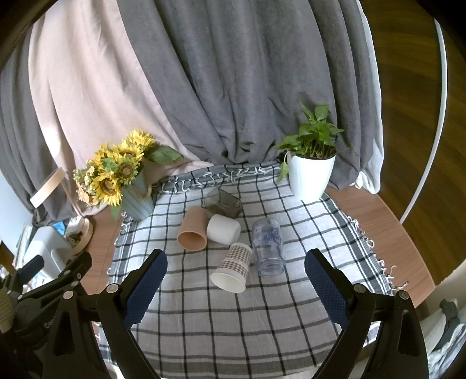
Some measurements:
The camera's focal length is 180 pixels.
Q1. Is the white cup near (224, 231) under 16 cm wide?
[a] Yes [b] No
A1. [a]

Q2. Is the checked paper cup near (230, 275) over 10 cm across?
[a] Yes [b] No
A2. [b]

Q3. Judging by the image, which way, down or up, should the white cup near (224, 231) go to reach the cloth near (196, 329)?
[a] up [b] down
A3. [b]

